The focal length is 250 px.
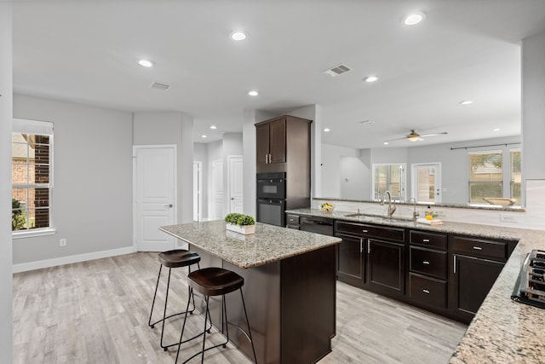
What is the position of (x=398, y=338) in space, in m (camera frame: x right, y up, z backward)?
(1.12, -1.39, -2.27)

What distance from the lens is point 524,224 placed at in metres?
2.49

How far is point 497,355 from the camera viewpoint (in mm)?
660

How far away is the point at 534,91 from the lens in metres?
2.31

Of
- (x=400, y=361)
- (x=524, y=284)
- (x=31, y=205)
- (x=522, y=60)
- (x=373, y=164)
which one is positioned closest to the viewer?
(x=524, y=284)

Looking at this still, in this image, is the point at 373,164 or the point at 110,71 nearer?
the point at 110,71

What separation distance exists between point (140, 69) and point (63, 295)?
2.96m

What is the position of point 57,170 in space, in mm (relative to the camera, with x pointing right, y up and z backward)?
(-3646, 188, -4309)

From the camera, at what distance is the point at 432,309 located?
2.67m

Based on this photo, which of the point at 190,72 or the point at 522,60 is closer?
the point at 522,60

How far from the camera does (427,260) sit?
2.67 m

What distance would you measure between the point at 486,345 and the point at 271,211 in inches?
148

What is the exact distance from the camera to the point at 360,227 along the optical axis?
10.6 ft

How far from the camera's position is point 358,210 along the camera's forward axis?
3.88 meters

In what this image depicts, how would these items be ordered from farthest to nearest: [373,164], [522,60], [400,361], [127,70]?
[373,164] → [127,70] → [522,60] → [400,361]

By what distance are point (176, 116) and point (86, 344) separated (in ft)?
13.2

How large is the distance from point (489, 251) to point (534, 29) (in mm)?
2001

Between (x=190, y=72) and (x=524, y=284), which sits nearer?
(x=524, y=284)

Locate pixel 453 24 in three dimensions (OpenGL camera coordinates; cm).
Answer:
(156, 136, -219)

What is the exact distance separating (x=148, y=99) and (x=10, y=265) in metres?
3.40

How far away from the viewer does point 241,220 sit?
2.32m

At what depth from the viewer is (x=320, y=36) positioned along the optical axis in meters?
2.41

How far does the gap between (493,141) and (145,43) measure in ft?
31.2
